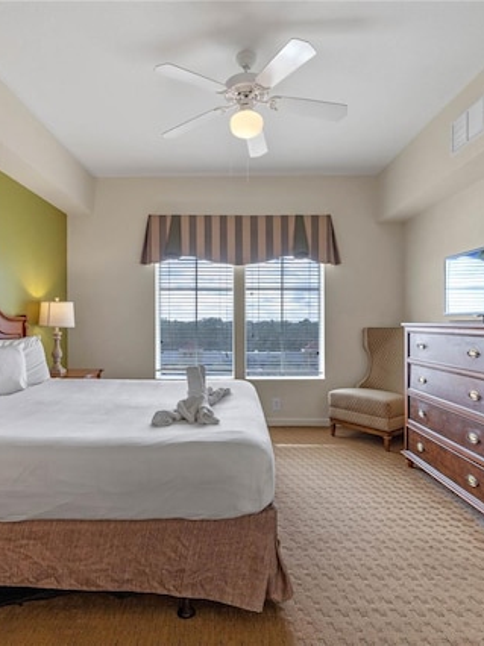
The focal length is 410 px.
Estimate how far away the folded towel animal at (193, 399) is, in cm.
200.2
